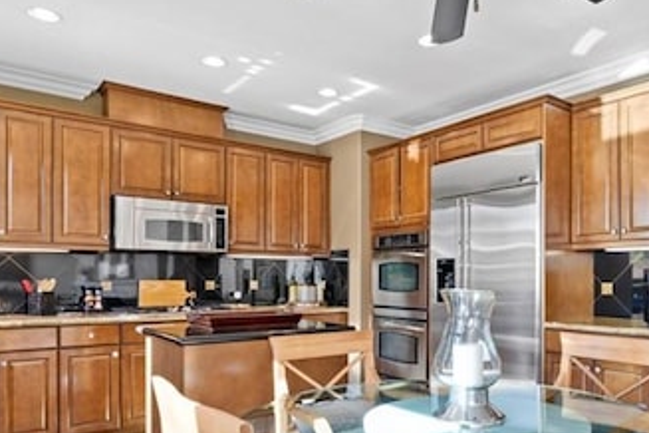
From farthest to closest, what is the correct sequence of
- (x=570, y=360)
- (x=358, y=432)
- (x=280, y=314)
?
1. (x=280, y=314)
2. (x=570, y=360)
3. (x=358, y=432)

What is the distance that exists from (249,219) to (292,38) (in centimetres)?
184

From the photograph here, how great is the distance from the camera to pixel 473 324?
1.57 metres

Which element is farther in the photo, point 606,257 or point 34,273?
point 34,273

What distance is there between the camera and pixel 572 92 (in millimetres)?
3943

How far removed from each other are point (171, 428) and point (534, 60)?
3.38 metres

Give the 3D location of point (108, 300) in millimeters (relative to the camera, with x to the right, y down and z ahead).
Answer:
(-1661, 688, 4593)

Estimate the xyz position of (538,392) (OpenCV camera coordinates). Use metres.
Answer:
(0.83, 0.68, 2.01)

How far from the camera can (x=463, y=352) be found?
156cm

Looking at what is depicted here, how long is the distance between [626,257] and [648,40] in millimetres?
1338

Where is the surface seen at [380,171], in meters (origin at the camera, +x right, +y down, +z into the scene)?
(0.51, -0.37, 4.96)

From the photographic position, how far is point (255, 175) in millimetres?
5050

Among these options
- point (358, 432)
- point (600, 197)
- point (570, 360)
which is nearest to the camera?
point (358, 432)

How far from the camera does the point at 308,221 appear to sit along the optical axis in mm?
5287

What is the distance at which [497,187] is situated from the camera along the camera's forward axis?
3755 millimetres

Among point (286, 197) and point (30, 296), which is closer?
point (30, 296)

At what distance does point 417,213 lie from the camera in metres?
4.48

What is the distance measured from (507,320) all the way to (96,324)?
9.01 feet

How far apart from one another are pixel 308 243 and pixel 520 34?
268 cm

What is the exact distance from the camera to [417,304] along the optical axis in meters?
4.33

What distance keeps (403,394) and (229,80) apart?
3.03 m

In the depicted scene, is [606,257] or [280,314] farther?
[606,257]

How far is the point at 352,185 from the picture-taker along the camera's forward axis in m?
5.14
